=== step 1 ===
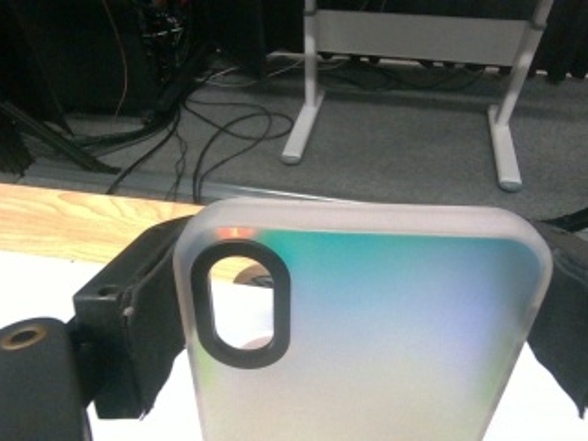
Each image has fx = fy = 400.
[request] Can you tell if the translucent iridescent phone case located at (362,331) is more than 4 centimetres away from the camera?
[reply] Yes
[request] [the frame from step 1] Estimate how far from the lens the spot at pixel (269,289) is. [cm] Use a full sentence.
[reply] In camera coordinates, the spot at pixel (269,289) has a depth of 30.1 centimetres.
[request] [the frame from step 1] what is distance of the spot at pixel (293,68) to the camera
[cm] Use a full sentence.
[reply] The camera is separated from the spot at pixel (293,68) by 191.4 centimetres.
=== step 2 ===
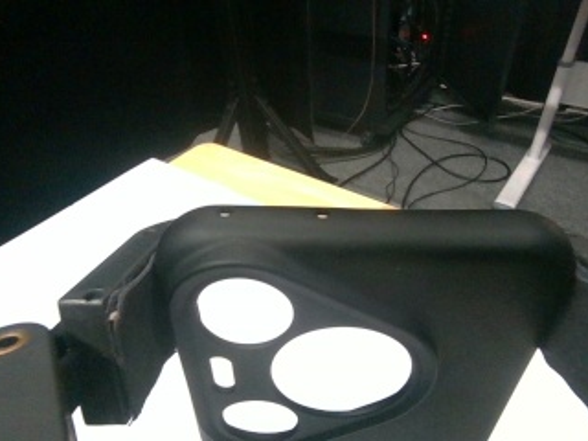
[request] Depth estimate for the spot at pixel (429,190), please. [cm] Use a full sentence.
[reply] From the viewpoint of this photo, the spot at pixel (429,190) is 146.2 centimetres away.
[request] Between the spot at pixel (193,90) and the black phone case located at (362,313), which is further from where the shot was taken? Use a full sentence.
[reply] Given the black phone case located at (362,313) and the spot at pixel (193,90), the farther one from the lens is the spot at pixel (193,90).
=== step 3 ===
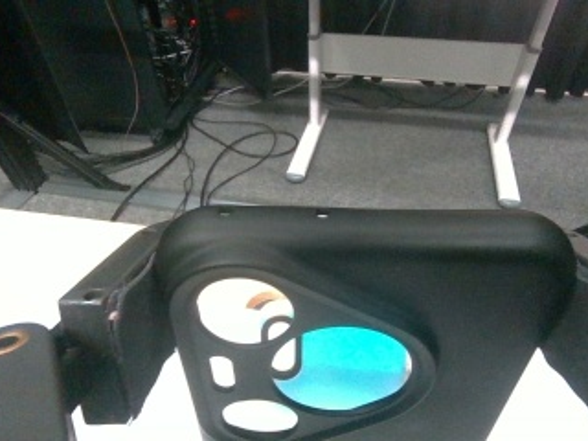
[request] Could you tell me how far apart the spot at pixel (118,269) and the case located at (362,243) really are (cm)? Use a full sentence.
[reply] The Euclidean distance from the spot at pixel (118,269) to the case located at (362,243) measures 4.5 centimetres.
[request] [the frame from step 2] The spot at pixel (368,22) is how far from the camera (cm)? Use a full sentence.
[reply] The z-distance from the camera to the spot at pixel (368,22) is 128.1 centimetres.
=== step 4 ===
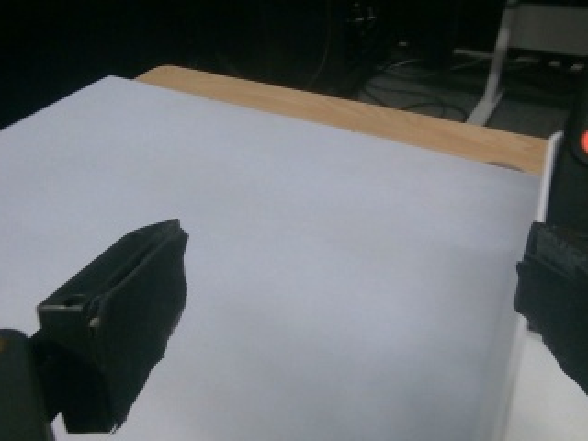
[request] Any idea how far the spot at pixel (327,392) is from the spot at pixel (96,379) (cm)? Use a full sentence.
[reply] The distance separating the spot at pixel (327,392) and the spot at pixel (96,379) is roughly 18.2 centimetres.
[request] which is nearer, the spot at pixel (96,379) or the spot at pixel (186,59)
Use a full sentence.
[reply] Looking at the spot at pixel (96,379) and the spot at pixel (186,59), the camera sits closer to the spot at pixel (96,379).
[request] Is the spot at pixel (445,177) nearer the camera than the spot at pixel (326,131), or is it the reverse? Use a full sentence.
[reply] Measured from the camera, the closer of the spot at pixel (445,177) and the spot at pixel (326,131) is the spot at pixel (445,177).
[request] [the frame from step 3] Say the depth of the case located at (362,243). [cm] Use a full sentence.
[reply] In camera coordinates, the case located at (362,243) has a depth of 6.9 centimetres.
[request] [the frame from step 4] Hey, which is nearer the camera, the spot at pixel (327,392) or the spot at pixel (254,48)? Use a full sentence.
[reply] Measured from the camera, the closer of the spot at pixel (327,392) and the spot at pixel (254,48) is the spot at pixel (327,392).
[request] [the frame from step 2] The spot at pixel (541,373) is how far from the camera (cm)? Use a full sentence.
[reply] Measured from the camera, the spot at pixel (541,373) is 28.6 centimetres away.
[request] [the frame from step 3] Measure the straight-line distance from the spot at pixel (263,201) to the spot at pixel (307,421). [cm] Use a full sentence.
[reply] The estimated distance from the spot at pixel (307,421) to the spot at pixel (263,201) is 131.8 centimetres.
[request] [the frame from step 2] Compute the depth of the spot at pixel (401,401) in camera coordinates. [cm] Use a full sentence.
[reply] The spot at pixel (401,401) is at a depth of 8.4 centimetres.
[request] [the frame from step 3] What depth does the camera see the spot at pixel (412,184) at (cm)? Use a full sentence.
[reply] The camera is separated from the spot at pixel (412,184) by 143.1 centimetres.
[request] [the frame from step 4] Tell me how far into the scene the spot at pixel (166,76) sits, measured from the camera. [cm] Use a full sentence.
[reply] The spot at pixel (166,76) sits 61.9 centimetres from the camera.
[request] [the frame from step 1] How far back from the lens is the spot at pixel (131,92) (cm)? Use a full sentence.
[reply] The range from the camera to the spot at pixel (131,92) is 146.8 centimetres.
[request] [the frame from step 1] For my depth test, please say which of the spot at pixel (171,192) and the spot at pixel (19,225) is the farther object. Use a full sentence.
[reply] Of the pair the spot at pixel (171,192) and the spot at pixel (19,225), the one farther out is the spot at pixel (171,192).
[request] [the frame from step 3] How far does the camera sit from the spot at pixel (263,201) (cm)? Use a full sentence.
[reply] The spot at pixel (263,201) sits 139.8 centimetres from the camera.
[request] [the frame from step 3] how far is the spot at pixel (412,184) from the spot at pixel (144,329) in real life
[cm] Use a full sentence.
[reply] Measured in 3D, the distance from the spot at pixel (144,329) to the spot at pixel (412,184) is 143.8 centimetres.
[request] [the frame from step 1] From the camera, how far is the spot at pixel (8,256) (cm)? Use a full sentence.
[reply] Seen from the camera, the spot at pixel (8,256) lies at a depth of 33.3 centimetres.
